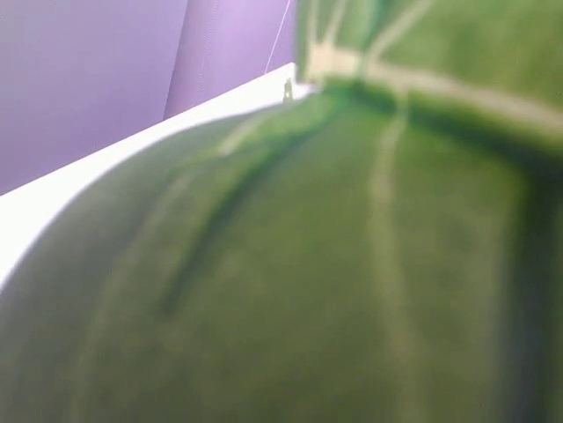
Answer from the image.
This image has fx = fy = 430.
Estimate the camera's range to the surface at [32, 205]. (in cm) Roughly is fine. Say it as you would aloud.
Answer: thirty-one centimetres
Can you tell me which is farther away, the surface at [145, 61] or the surface at [67, 25]?
Answer: the surface at [145, 61]
Relative to the camera, is the surface at [55, 57] farther off than the surface at [157, 20]?
Answer: no
I'd like to know which is nearer the camera: the surface at [104, 92] or the surface at [238, 76].
Answer: the surface at [104, 92]
